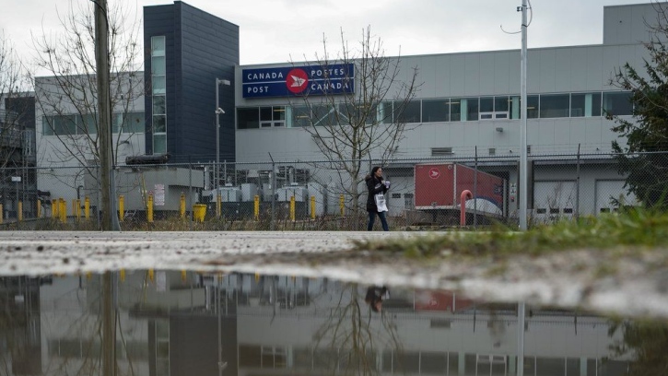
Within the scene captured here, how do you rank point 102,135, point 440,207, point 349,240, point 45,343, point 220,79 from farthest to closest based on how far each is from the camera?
1. point 220,79
2. point 440,207
3. point 102,135
4. point 349,240
5. point 45,343

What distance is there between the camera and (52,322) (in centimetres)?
384

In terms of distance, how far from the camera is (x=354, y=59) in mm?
40641

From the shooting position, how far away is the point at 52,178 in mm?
45203

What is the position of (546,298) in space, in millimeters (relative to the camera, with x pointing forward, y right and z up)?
(3970, 1235, -638)

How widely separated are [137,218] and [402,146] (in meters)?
20.6

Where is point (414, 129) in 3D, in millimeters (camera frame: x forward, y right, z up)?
(41998, 4843, 3520)

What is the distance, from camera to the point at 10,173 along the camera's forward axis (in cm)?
4211

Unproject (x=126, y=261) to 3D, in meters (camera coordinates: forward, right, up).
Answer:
(7.55, -2.22, -0.79)

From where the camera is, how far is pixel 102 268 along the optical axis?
21.9ft

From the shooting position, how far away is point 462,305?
405 cm

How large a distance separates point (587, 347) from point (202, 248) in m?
7.22

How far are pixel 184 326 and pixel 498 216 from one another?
29.8 meters

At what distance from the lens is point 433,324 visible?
3584 mm

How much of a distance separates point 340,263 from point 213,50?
43.4m

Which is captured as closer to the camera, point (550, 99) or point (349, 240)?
point (349, 240)

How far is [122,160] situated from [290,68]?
13.5 metres

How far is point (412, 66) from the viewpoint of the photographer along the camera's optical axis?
4235 cm

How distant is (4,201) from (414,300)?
91.7 ft

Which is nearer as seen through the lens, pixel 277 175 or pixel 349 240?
pixel 349 240

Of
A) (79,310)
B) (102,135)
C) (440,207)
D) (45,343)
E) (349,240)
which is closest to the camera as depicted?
(45,343)

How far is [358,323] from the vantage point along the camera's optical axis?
3.66 meters

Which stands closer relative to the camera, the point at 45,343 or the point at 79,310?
the point at 45,343
